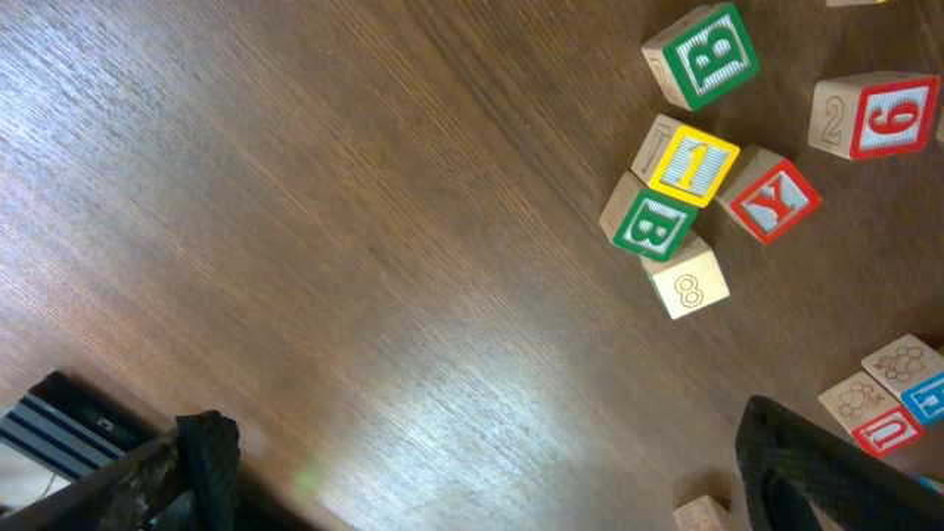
Q: What's the left/right, up/down, in/out move that gets the jaws onto the yellow-faced cube at (683, 161) (meters)? Just the number. Count left and down and forward as positive.
A: -0.092, -0.022, 0.137
